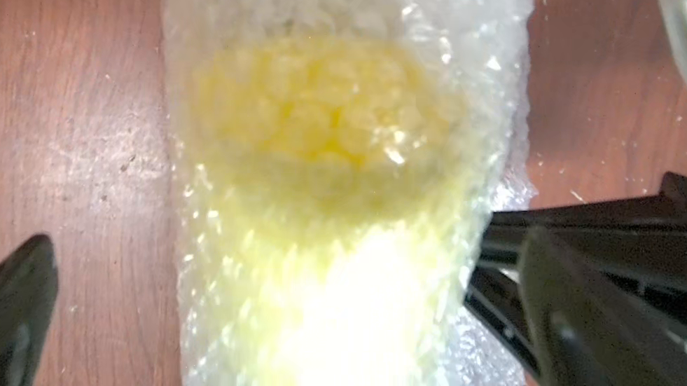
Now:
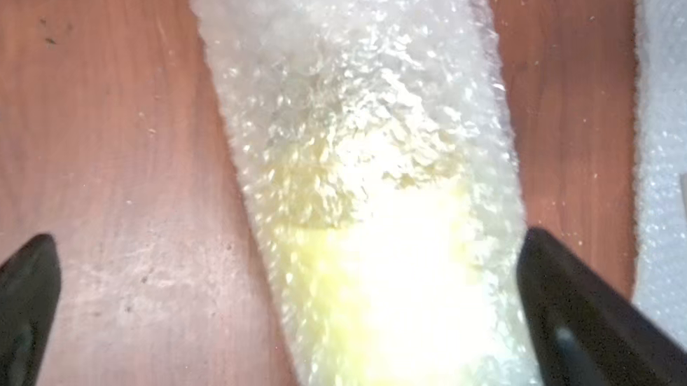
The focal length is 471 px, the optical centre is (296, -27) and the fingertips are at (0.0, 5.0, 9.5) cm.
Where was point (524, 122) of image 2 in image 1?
[607, 46]
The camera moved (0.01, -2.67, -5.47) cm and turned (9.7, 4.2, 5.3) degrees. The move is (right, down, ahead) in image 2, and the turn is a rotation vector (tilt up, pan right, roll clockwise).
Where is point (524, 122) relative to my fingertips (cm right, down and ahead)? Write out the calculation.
Same point in image 1: (607, 46)
Lens distortion: small
Without the rotation = (607, 46) rotated by (-9.7, -4.2, -5.3) degrees = (578, 97)
Disparity in x = 578 - 524 = 54 px
Pixels from centre = 578 - 296 = 282 px
Depth = (focal length * move right - pixels from centre * move ahead) / disparity = (471 * 0.01 - 282 * (-5.47)) / 54 = (4.71 - (-1542.54)) / 54 = 1547.25 / 54 = 28.7 cm
Right of the camera: about 14.0 cm
Down from the camera: about 8.6 cm
Offset = (right, down, depth) - fingertips = (14.0, 8.6, 28.7) - (0.0, 5.0, 9.5) = (14.0, 3.6, 19.2) cm
If I closed now, would that point be between the fingertips? no
